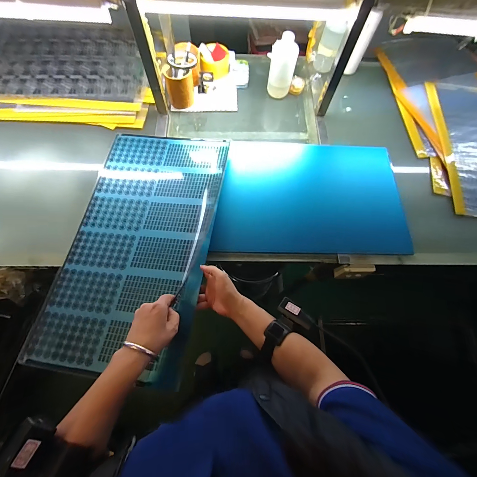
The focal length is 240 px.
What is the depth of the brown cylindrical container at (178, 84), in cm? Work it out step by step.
Opposite edges: (168, 64), (175, 109)
Actual size ≈ 14.0 cm
Size in pixels = √((175 − 168)² + (109 − 64)²) = 46 px
Distance = focal length × actual size ÷ size in pixels = 240 × 14.0 ÷ 46 = 73.0 cm
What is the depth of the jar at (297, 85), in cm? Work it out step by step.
Opposite edges: (300, 76), (294, 95)
Actual size ≈ 6.5 cm
Size in pixels = √((300 − 294)² + (95 − 76)²) = 20 px
Distance = focal length × actual size ÷ size in pixels = 240 × 6.5 ÷ 20 = 78.0 cm
